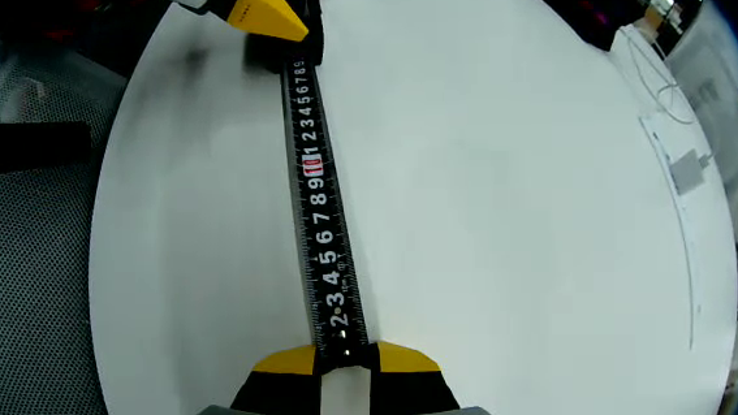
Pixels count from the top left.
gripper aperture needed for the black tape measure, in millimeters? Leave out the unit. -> 22
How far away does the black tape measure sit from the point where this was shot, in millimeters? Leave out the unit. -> 117
